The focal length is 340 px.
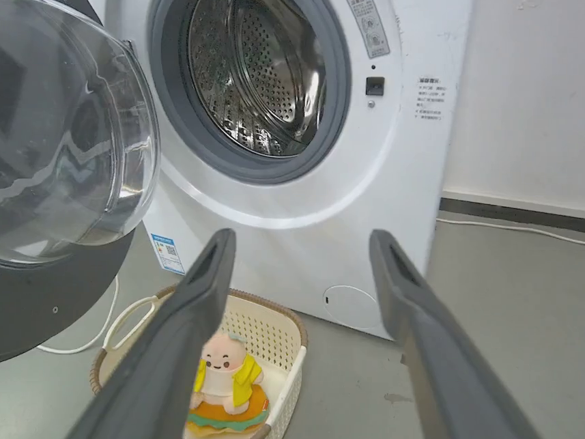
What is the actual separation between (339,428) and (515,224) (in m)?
0.746

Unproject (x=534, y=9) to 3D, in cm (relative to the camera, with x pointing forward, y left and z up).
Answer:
(68.9, -51.5, 44.7)

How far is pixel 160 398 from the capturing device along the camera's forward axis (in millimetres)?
62

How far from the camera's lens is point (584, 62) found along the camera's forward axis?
69.9 centimetres

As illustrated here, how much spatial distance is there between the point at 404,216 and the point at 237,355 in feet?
1.043

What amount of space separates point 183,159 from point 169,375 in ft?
1.988

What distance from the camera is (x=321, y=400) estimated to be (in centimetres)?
57.6

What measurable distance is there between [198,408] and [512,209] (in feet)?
3.005

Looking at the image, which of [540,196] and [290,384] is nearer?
[290,384]

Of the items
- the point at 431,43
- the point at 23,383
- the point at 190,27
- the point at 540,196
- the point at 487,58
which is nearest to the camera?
the point at 431,43

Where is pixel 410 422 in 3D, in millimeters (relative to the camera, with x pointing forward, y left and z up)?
(529, -188, -325)

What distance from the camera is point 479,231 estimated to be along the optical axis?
93.5cm

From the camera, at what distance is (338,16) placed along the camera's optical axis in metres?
0.390

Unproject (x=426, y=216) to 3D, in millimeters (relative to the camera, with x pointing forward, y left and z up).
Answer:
(456, -183, 4)

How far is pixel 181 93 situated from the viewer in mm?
582

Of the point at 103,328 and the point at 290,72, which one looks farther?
the point at 290,72

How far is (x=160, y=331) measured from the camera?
0.243 ft

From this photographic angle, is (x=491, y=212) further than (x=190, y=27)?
Yes

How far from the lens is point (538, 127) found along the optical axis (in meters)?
0.800

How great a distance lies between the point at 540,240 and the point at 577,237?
0.310ft

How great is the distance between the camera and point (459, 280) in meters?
0.783

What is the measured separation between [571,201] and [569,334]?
15.50 inches

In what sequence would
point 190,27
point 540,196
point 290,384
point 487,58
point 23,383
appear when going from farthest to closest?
point 540,196
point 487,58
point 23,383
point 190,27
point 290,384
